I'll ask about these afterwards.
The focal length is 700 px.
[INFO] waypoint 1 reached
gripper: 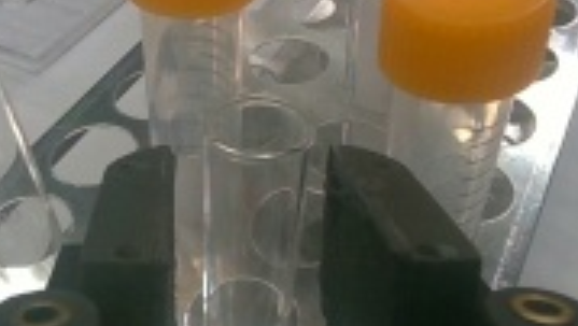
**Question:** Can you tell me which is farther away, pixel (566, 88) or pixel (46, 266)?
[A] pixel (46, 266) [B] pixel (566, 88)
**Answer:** [B]

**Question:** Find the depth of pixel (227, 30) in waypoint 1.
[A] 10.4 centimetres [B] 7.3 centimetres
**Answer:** [A]

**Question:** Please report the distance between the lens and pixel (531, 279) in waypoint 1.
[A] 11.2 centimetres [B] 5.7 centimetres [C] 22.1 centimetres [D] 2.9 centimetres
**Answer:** [C]

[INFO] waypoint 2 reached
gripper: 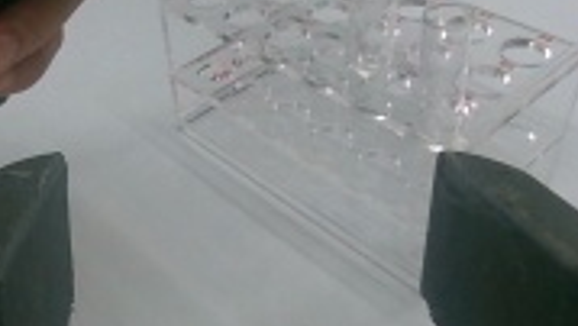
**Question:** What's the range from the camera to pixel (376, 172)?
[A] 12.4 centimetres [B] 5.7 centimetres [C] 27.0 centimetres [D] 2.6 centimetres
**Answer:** [C]

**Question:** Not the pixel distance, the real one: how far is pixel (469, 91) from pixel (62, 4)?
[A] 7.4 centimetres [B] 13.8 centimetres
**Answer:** [B]

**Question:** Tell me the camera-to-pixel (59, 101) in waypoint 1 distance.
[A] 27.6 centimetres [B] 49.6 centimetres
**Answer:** [A]

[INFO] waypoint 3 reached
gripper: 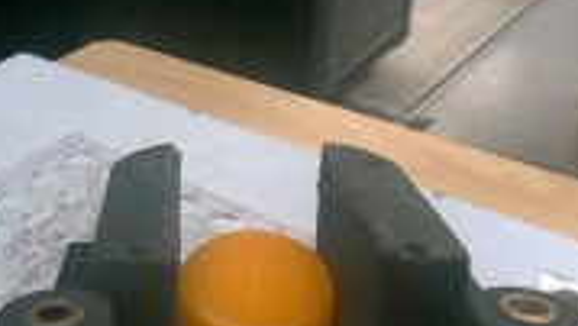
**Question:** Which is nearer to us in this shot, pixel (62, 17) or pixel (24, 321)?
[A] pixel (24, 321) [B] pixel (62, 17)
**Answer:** [A]

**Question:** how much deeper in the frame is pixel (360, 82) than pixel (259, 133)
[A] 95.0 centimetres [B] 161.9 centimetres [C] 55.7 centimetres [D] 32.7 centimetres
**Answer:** [B]

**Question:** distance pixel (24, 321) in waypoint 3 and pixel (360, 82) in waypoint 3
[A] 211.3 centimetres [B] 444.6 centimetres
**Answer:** [A]

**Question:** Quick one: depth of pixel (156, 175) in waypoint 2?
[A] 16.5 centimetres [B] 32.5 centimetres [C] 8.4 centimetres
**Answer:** [B]

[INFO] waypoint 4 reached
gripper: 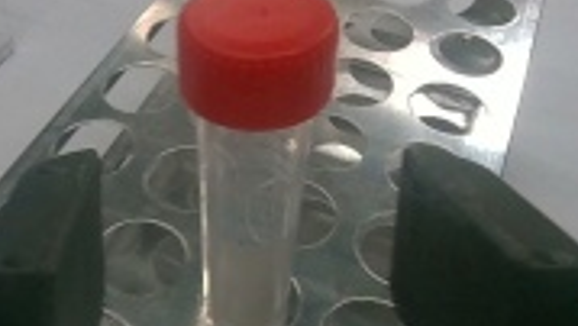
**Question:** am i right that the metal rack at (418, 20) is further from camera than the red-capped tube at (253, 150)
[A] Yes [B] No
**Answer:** [A]

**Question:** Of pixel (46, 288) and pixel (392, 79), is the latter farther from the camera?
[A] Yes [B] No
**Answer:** [A]

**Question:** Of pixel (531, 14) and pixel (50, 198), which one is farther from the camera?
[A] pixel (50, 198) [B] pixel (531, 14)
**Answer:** [B]

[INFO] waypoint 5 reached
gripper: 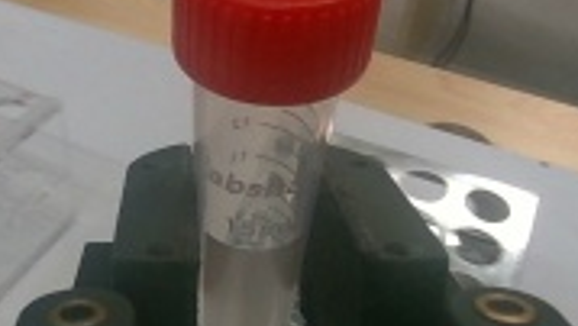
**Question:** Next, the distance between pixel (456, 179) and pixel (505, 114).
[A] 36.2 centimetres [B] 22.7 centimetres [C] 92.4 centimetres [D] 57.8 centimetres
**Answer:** [B]

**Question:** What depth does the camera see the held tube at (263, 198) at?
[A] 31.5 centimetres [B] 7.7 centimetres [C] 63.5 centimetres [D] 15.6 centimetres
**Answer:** [B]

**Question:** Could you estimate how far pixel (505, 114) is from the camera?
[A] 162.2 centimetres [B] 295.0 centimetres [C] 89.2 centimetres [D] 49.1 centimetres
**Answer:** [D]

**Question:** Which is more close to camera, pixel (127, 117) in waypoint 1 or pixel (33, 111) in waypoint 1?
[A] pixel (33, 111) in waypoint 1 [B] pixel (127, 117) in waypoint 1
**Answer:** [B]

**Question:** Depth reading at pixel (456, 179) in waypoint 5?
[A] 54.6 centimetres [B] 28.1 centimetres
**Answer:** [B]

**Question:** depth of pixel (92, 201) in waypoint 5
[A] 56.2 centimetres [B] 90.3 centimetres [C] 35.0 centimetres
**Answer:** [C]

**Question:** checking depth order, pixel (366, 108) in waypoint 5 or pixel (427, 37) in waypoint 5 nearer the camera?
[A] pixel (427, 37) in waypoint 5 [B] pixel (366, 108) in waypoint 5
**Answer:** [B]

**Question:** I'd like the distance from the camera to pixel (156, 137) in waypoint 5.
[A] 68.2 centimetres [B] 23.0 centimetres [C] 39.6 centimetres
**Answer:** [C]

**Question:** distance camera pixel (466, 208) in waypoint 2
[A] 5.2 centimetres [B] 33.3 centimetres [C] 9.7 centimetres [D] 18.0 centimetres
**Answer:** [C]

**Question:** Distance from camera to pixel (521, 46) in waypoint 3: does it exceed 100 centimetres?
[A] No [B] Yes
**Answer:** [B]

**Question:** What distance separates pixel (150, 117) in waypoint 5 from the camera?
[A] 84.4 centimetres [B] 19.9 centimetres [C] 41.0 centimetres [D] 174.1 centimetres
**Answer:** [C]

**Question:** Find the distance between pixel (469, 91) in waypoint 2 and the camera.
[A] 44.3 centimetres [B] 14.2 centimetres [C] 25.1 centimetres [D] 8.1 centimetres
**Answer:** [C]

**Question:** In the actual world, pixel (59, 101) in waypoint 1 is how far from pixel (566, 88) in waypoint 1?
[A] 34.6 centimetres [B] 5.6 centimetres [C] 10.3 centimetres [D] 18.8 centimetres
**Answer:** [D]

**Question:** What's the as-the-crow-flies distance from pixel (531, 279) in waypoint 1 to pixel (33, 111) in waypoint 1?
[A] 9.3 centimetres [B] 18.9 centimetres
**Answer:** [B]

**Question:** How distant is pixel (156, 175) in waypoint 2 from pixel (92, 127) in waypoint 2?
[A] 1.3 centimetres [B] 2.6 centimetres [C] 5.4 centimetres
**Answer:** [C]

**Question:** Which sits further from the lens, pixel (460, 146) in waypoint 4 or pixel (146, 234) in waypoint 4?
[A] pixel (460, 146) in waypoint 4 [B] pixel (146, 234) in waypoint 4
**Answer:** [A]

